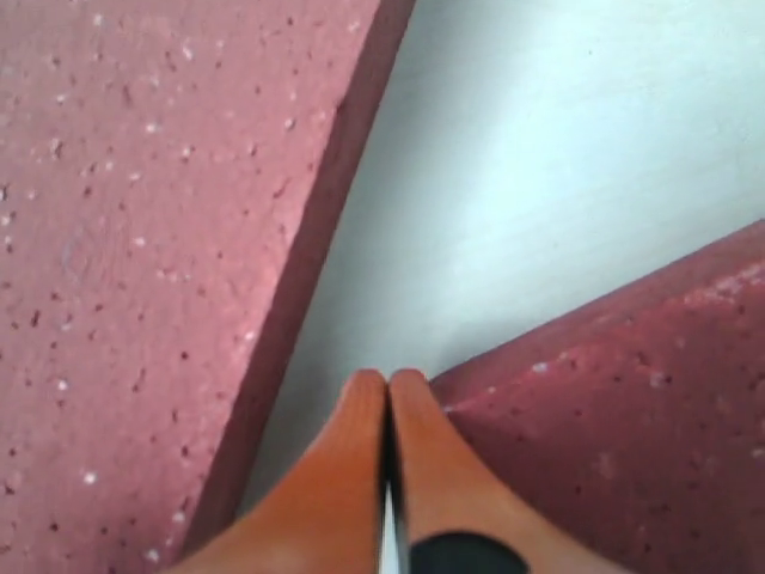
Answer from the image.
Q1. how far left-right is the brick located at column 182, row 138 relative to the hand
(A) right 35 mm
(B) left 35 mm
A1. (B)

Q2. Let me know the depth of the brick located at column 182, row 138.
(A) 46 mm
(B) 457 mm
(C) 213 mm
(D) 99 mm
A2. (D)

